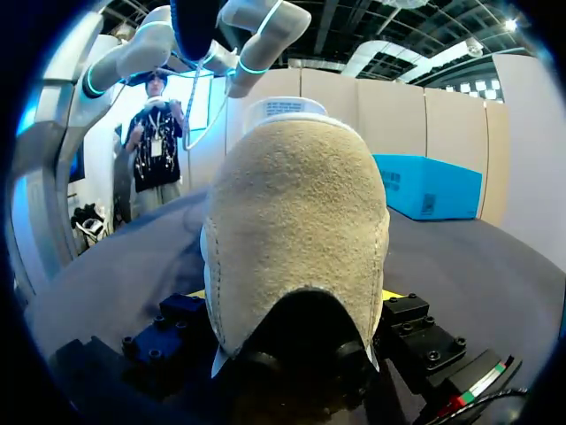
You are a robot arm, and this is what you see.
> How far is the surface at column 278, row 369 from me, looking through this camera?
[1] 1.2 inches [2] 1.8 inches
[2] 1.8 inches
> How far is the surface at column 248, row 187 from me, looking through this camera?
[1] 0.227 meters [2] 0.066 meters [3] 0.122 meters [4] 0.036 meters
[2] 0.066 meters
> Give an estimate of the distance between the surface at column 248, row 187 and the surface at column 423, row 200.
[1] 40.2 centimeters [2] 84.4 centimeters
[1] 40.2 centimeters
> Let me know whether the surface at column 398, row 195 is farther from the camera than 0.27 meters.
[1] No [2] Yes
[2] Yes
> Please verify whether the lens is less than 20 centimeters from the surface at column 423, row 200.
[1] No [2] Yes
[1] No
